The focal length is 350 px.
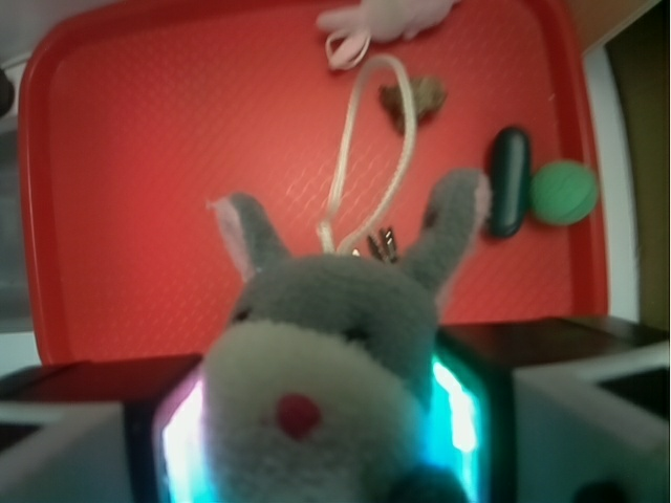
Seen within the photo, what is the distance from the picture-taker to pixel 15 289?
0.256m

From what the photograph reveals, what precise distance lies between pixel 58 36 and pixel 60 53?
1.3cm

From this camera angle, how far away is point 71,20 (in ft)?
0.764

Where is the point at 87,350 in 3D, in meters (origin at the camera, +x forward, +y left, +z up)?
(0.252, 0.176, -0.071)

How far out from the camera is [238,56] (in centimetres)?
24.0

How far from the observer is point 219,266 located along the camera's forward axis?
24.6 cm

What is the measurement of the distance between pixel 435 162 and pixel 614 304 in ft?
0.547

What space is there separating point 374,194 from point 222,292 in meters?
0.127

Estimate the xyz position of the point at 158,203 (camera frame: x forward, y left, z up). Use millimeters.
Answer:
(247, 115, 38)

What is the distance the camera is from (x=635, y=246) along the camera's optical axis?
9.12 inches

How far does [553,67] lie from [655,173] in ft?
0.340

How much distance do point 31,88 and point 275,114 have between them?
18.9cm

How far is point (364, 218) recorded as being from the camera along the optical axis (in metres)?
0.239

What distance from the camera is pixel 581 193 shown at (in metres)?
0.205

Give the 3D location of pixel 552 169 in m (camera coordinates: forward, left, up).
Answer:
(0.213, -0.150, 0.056)

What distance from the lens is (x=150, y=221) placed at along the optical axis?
24.7cm

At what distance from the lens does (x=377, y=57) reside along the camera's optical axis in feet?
0.767

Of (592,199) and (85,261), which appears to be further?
(85,261)

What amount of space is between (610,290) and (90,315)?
38.3cm
